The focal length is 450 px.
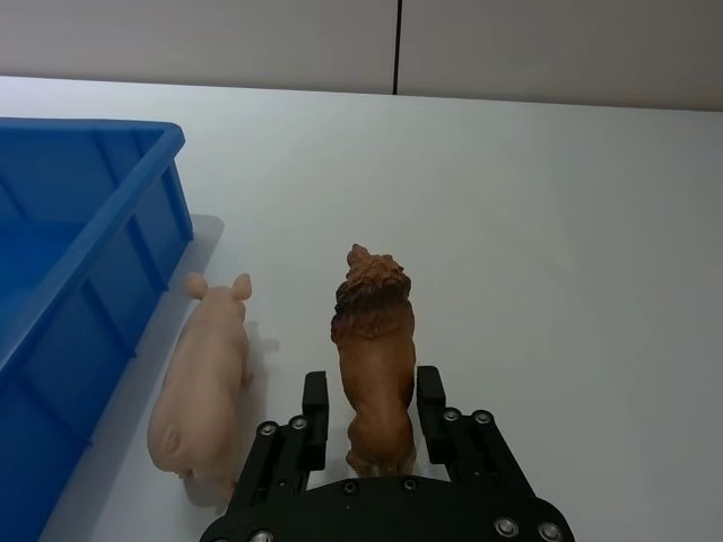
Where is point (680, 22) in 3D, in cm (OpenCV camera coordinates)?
(28.8, -22.5, 39.7)

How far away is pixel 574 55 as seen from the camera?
430 mm

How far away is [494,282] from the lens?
0.891ft

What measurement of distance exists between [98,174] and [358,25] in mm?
293

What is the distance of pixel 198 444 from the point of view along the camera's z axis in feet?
0.473

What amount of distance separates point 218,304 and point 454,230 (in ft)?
0.582

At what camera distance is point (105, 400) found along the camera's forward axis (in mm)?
204

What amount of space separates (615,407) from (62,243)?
0.336m

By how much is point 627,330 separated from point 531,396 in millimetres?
77

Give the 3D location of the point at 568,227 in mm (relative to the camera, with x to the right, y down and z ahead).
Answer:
(146, -31, 310)

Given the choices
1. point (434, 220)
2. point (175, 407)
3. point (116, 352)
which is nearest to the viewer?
point (175, 407)

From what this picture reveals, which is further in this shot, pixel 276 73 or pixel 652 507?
pixel 276 73

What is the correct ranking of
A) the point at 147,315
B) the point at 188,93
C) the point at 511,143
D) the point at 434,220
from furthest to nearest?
the point at 188,93, the point at 511,143, the point at 434,220, the point at 147,315

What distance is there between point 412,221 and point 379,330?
0.540 feet

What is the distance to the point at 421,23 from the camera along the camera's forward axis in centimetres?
43.1

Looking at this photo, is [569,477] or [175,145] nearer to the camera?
[569,477]

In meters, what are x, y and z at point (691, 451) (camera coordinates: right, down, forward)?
(0.146, 0.079, 0.194)

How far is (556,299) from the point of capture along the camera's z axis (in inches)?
10.29

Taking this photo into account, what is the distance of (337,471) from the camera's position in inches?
7.35

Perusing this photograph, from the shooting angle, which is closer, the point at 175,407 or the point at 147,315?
the point at 175,407

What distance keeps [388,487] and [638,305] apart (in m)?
0.216

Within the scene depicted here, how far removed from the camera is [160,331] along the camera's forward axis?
24.1 centimetres

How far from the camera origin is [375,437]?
149 millimetres
